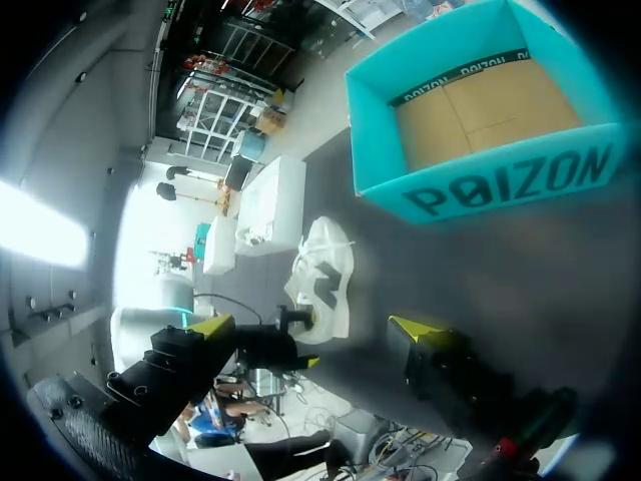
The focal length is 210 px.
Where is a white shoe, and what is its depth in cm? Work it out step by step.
Location: (323, 274)
Edge pixels: (314, 344), (324, 216)
Span in the image = sqrt((324 - 314)^2 + (344 - 216)^2) = 128 px
Real span ≈ 27.7 cm
Depth = focal length * real span / span in the image = 210 * 27.7 / 128 = 45.4 cm
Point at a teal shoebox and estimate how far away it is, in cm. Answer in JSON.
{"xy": [480, 193], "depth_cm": 19.5}
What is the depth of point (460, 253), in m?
0.270
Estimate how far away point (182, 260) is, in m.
1.611
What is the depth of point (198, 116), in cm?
289.6
